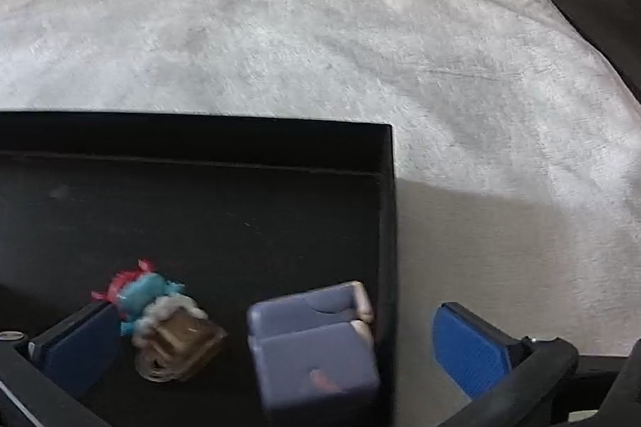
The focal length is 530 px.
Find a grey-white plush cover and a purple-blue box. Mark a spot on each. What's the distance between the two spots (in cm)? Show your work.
Grey-white plush cover: pixel (297, 47), depth: about 42.6 cm
Purple-blue box: pixel (311, 358), depth: about 16.7 cm
Offset in the image plane: about 16.8 cm
Depth offset = 42.6 - 16.7 = 25.9 cm
Total distance = sqrt(offset in the image plane^2 + depth offset^2) = sqrt(16.8^2 + 25.9^2) = 30.9 cm
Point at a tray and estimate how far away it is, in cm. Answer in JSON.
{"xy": [135, 209], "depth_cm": 28.0}
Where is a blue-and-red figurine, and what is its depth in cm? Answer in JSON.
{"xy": [159, 319], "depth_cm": 20.5}
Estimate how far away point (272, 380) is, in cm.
16.2
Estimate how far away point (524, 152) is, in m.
0.301
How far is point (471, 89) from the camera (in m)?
0.359
